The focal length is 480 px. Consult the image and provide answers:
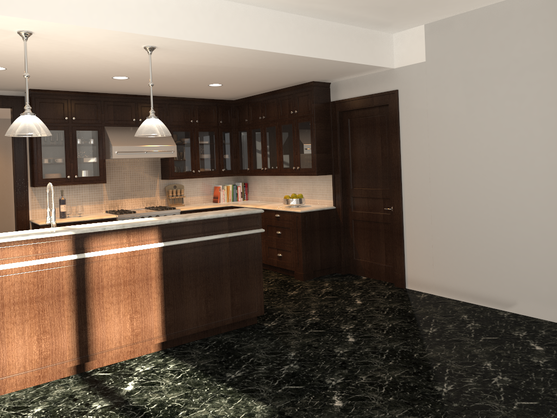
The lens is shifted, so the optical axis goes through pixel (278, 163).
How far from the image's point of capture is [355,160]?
6.35 meters

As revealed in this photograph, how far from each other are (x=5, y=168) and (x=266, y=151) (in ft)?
18.0

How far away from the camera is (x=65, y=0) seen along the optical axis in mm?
3474

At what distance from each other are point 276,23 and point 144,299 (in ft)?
9.07

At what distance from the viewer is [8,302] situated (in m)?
3.29

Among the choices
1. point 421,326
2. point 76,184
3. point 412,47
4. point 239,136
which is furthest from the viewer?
point 239,136

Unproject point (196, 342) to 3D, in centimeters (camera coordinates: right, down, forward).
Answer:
(-71, 155, 416)

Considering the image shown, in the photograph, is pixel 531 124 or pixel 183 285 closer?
pixel 183 285

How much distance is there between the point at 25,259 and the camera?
3.35 m

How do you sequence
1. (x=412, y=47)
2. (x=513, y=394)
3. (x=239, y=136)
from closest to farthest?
(x=513, y=394)
(x=412, y=47)
(x=239, y=136)

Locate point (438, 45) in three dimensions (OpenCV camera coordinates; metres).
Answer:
(1.73, -1.27, 5.18)

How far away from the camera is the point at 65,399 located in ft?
10.6

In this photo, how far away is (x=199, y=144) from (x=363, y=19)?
3.52 metres

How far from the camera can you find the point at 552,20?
4.26 metres

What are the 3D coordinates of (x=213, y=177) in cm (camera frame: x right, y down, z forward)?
(-109, 24, 803)

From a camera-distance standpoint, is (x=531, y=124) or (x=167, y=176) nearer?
(x=531, y=124)

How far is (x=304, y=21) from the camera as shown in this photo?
4.84 meters

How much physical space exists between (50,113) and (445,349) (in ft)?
17.7

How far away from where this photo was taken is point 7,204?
9.29m

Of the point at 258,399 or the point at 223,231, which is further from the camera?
the point at 223,231

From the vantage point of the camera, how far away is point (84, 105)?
652 centimetres

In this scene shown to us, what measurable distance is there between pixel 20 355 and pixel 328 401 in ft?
7.00

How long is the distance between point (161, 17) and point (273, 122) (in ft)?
11.0
